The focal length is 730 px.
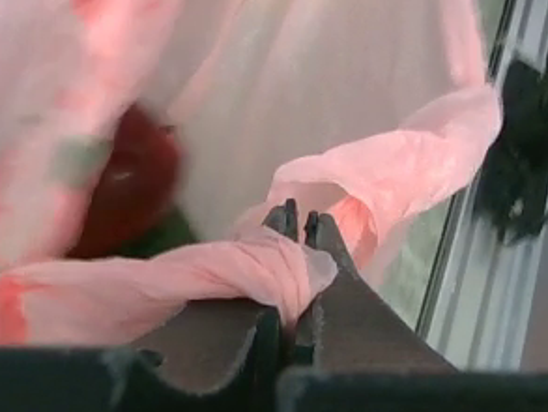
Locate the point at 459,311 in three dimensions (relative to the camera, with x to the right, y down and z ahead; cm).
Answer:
(15.7, 8.9, 61.8)

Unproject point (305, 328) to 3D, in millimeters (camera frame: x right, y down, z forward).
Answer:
(4, 15, 90)

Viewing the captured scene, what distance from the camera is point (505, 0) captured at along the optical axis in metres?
0.799

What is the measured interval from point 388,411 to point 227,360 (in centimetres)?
4.7

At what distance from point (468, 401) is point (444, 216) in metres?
0.634

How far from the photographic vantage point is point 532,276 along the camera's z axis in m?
0.658

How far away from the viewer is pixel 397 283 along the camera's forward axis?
0.609 meters

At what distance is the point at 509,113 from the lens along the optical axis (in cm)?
70.6

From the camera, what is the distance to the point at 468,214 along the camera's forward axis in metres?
0.660

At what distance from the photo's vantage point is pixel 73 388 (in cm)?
3.5

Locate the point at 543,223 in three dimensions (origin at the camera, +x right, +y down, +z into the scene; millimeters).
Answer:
(253, 17, 674)

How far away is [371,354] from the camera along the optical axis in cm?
7.9

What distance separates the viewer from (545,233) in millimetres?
683

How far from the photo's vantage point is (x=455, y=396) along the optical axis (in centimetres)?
3.3
